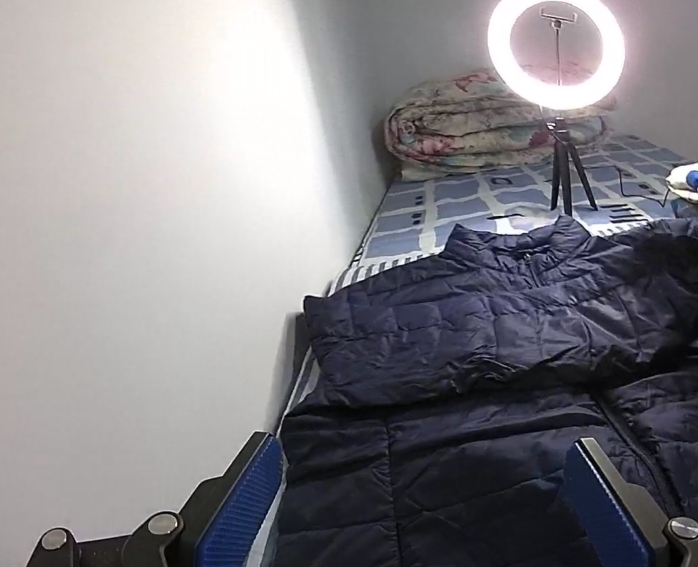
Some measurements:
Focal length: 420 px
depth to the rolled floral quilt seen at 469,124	113.0 cm
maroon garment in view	No
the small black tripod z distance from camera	60.2 cm
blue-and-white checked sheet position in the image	452,210
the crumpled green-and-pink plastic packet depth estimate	No crumpled green-and-pink plastic packet visible
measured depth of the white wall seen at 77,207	25.2 cm
